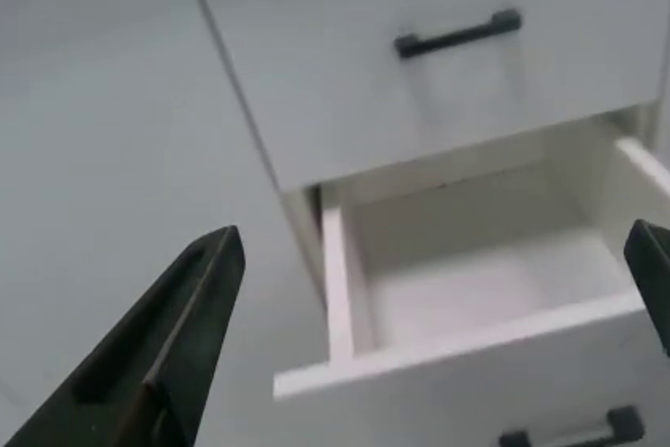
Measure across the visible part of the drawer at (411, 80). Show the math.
Real size: about 37.7 cm
Opposite edges: (238, 80), (658, 80)
Apparent size = 658 - 238 = 420 px
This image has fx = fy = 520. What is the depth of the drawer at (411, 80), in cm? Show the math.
Distance from the camera = focal length * real size / apparent size = 520 * 37.7 / 420 = 46.7 cm
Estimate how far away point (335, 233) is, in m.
0.49
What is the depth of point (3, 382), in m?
0.59
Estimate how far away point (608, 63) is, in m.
0.46
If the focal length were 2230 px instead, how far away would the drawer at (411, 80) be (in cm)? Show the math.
Distance from the camera = focal length * real size / apparent size = 2230 * 37.7 / 420 = 200.2 cm
